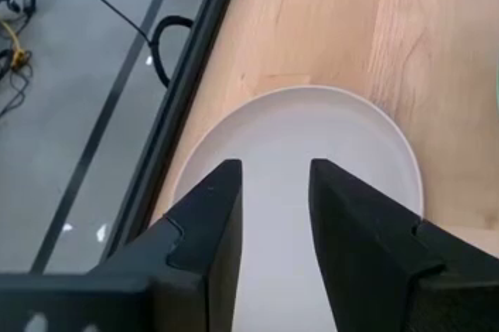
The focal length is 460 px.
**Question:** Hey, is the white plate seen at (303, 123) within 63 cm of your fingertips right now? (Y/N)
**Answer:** Y

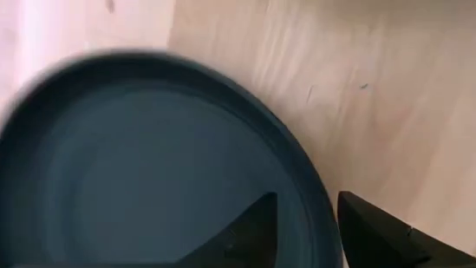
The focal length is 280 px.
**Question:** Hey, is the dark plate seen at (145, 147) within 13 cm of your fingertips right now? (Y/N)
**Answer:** Y

